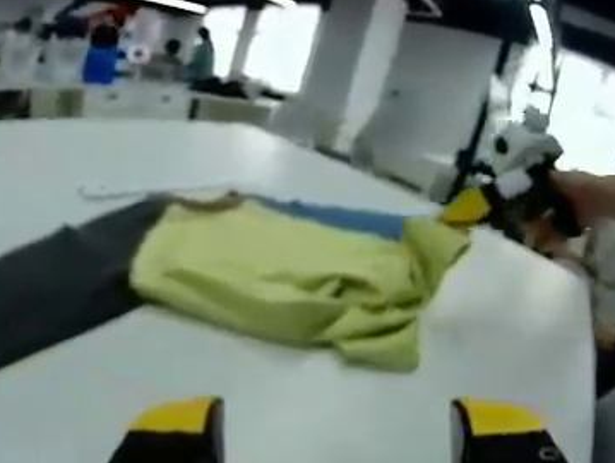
Question: Which has the lower depth value, the spot at <336, 19> or the spot at <550, 324>?
Answer: the spot at <550, 324>

Question: i need the depth for the spot at <475, 88>
Measure in m. Round it.
Answer: ~4.1 meters

Question: The spot at <425, 102> is less than 3 meters from camera, true? Write 1 for yes and 0 for no.
Answer: 0

Question: What's the camera depth reading for the spot at <446, 67> (m)? Round it.
Answer: ~4.2 meters

Question: Need depth of the spot at <50, 148> from the camera. Measure in m. Round it.
Answer: ~0.5 meters

